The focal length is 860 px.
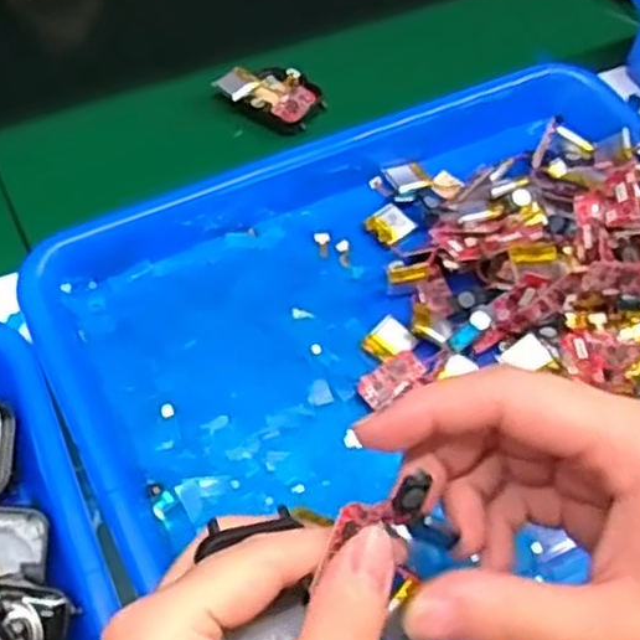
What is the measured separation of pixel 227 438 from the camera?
0.364 metres

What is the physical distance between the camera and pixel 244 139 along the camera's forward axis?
0.485 m

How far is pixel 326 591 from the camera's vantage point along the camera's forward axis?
0.795 ft

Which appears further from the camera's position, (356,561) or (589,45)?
(589,45)

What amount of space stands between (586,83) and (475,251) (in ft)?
0.455

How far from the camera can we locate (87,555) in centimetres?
31.6

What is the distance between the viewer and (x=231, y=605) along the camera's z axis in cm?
23.6

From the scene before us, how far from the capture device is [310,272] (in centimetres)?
41.6

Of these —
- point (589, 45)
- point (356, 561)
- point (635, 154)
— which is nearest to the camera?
point (356, 561)

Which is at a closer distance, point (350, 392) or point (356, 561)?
point (356, 561)

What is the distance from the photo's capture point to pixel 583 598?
0.240 m

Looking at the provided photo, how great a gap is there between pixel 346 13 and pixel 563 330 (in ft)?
2.491

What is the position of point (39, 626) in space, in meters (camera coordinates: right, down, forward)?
(-0.098, 0.106, 0.299)

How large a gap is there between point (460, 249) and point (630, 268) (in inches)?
2.86

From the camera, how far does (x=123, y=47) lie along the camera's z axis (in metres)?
1.111

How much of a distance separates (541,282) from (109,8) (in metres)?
0.871

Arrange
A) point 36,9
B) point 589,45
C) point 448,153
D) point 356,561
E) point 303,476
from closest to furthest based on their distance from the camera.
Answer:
point 356,561
point 303,476
point 448,153
point 589,45
point 36,9

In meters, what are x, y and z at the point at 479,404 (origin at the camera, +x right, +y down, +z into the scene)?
(0.044, 0.023, 0.247)

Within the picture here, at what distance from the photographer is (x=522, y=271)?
1.261ft

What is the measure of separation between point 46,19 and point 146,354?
0.878 m

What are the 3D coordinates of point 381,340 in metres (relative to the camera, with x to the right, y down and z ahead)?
(0.027, 0.009, 0.396)

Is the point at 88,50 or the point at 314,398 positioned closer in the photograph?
the point at 314,398

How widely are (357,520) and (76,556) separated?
4.78 inches
